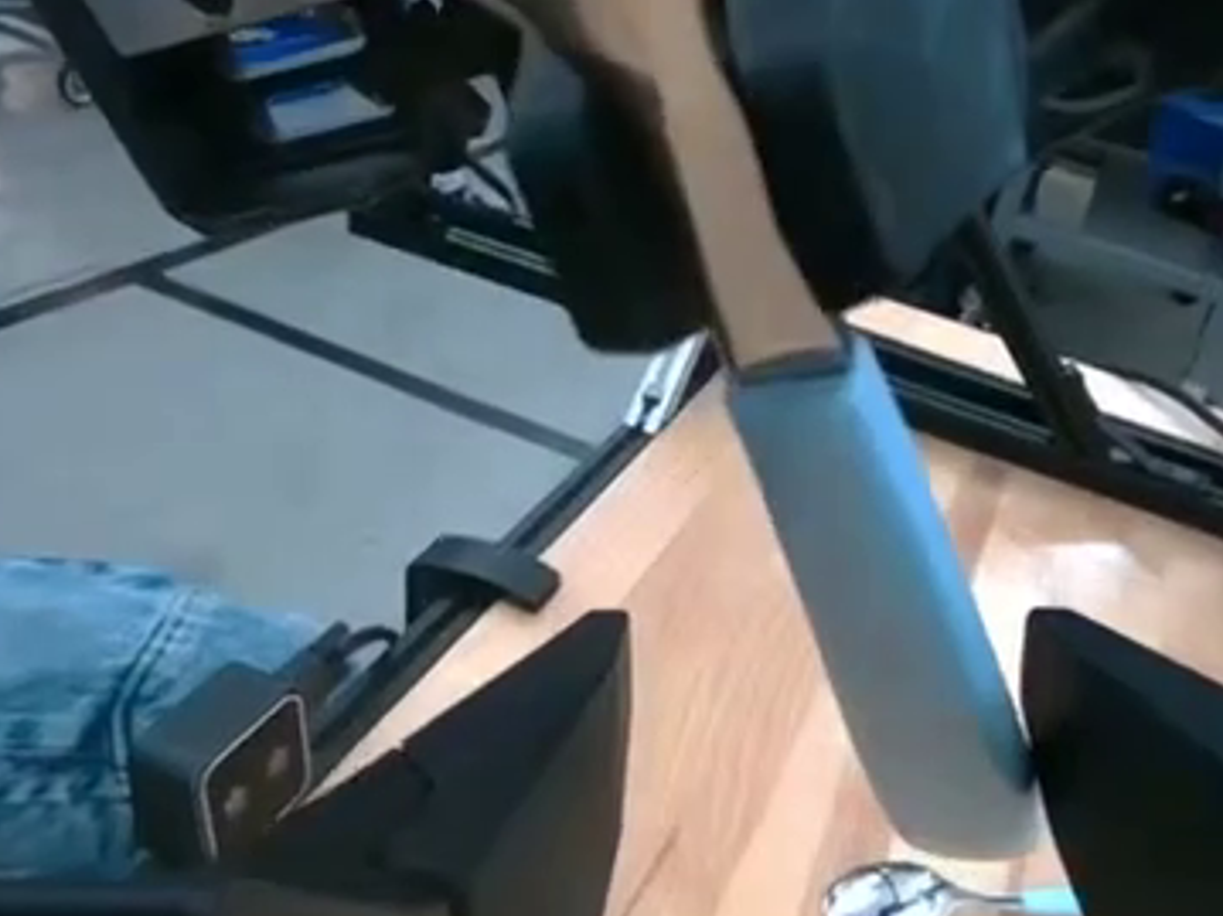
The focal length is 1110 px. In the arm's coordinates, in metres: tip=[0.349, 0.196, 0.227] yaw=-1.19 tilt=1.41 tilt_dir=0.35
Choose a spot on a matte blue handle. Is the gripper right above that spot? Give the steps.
Matte blue handle: pixel (979, 818)
Going straight down, the gripper lands: below the picture
Gap right in the picture ≈ 0.016 m
Gap up in the picture ≈ -0.012 m (as if seen from straight overhead; perspective puts the point's pixel above the landing spot)
Picture right, in the arm's axes = (cos(yaw), sin(yaw)) = (cos(-1.19), sin(-1.19)) = (0.372, -0.928)
Picture up, in the arm's axes = (-sin(yaw), cos(yaw)) = (0.928, 0.372)
Move = gap right · picture right + gap up · picture up = 0.016 · (0.372, -0.928) + (-0.012) · (0.928, 0.372) = (-0.005, -0.019) m
New position = tip + move = (0.349, 0.196) + (-0.005, -0.019) = (0.344, 0.177) m
Distance to move = √((-0.005)² + (-0.019)²) = 0.01965 m
Lined up (within 0.02 m)? 0.01965 < 0.02, so yes
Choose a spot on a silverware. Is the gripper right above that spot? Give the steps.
Silverware: pixel (890, 900)
Going straight down, the gripper lands: below the picture
Gap right in the picture ≈ 0.083 m
Gap up in the picture ≈ 0.161 m
Picture right, in the arm's axes = (cos(yaw), sin(yaw)) = (cos(-1.19), sin(-1.19)) = (0.372, -0.928)
Picture up, in the arm's axes = (-sin(yaw), cos(yaw)) = (0.928, 0.372)
Move = gap right · picture right + gap up · picture up = 0.083 · (0.372, -0.928) + 0.161 · (0.928, 0.372) = (0.180, -0.017) m
New position = tip + move = (0.349, 0.196) + (0.180, -0.017) = (0.529, 0.179) m
Distance to move = √(0.180² + (-0.017)²) = 0.181 m
Lined up (within 0.02 m)? 0.181 ≥ 0.02, so no
